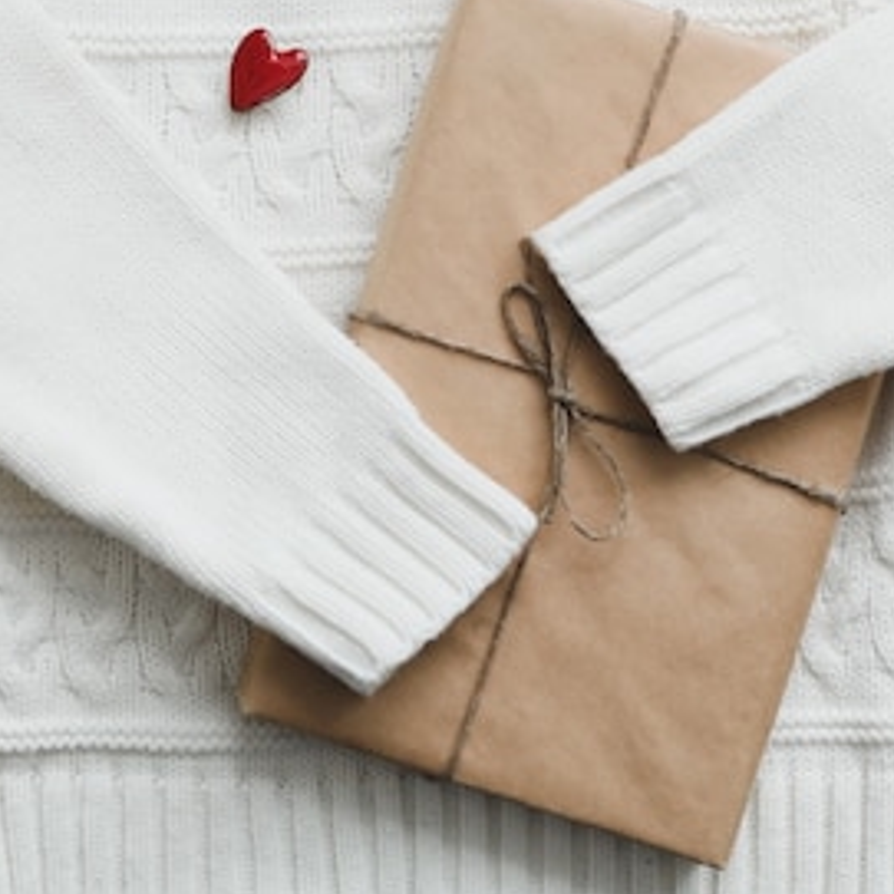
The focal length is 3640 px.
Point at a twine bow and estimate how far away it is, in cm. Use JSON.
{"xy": [565, 414], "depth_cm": 102.6}
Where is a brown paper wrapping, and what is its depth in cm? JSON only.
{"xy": [625, 516], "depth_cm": 102.3}
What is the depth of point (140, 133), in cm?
104.7
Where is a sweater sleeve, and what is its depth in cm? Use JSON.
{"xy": [113, 311], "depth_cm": 104.2}
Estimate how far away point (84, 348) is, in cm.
104.0
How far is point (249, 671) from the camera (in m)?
1.034
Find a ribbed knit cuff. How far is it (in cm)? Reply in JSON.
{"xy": [390, 559], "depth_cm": 101.5}
